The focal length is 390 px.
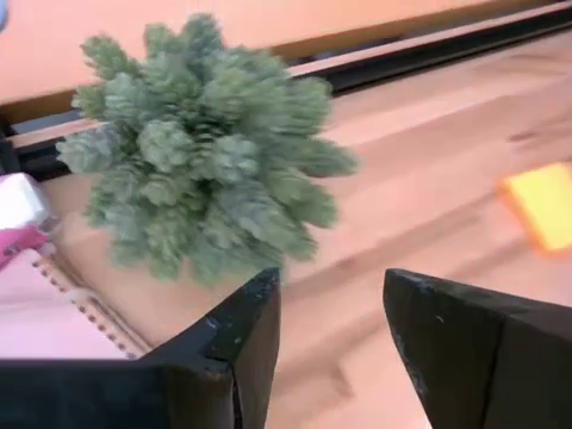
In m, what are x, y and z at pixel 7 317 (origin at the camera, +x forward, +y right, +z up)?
(0.209, -0.153, -0.057)

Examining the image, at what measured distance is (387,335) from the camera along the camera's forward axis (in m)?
0.270

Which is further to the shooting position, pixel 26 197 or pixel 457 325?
pixel 26 197

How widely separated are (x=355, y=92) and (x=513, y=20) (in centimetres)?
23.9

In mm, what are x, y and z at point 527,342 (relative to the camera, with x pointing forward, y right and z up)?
(53, 33, -18)

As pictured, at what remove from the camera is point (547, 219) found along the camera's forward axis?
1.103ft

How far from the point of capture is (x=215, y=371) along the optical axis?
50 mm

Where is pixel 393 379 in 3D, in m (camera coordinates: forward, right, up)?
(0.258, 0.073, -0.111)

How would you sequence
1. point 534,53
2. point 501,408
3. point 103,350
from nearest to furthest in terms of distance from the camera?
point 501,408, point 103,350, point 534,53

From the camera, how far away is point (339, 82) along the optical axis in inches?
13.89

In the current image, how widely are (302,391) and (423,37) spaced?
36.7cm

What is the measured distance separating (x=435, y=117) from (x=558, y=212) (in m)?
0.137

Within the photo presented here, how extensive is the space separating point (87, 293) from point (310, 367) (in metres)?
0.146

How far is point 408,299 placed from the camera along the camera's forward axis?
86 mm

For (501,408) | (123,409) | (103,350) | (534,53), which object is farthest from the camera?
(534,53)

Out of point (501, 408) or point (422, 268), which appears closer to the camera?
point (501, 408)

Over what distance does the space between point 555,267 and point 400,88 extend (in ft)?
0.684

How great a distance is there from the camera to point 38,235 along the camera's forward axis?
23.2 cm

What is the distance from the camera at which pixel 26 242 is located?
0.228 meters

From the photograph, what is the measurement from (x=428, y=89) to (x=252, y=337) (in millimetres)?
374

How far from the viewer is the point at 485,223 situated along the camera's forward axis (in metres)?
0.325

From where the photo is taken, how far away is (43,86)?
0.300 meters

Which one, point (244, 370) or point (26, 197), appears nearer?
point (244, 370)
